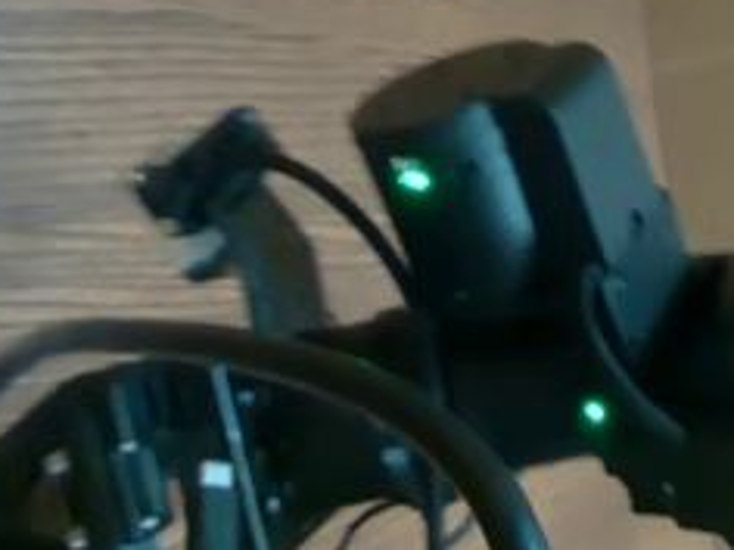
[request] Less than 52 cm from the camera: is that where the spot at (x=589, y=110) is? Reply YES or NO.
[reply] YES
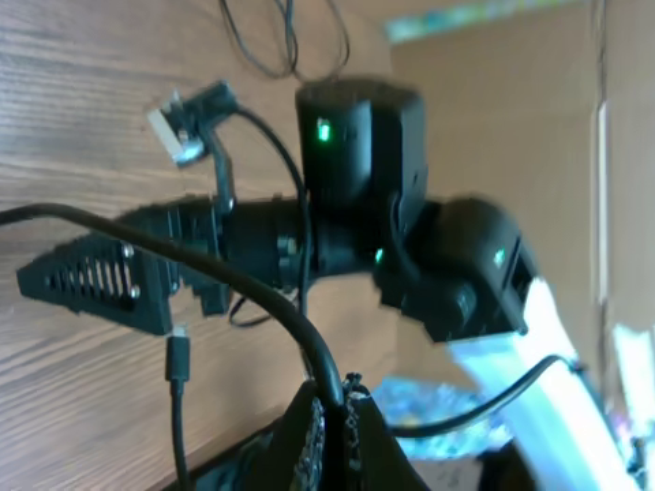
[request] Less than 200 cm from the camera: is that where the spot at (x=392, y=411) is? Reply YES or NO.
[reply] YES
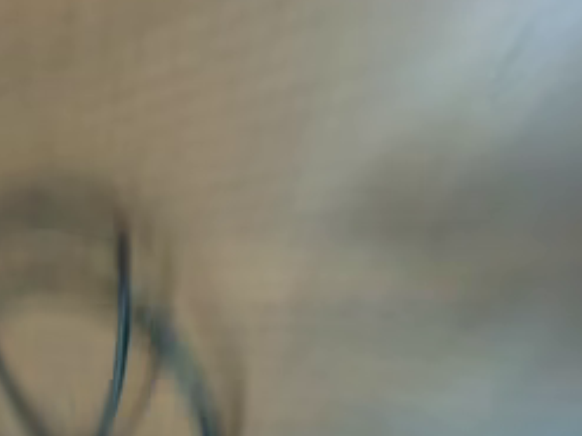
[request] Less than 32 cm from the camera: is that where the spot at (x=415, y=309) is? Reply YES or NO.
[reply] YES
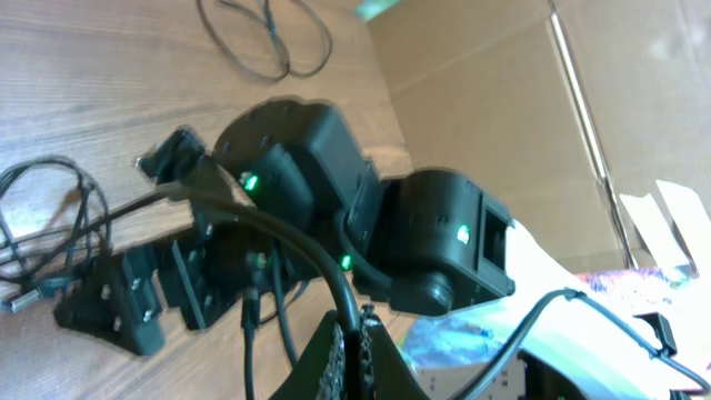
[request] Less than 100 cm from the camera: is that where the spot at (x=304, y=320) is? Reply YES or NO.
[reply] YES
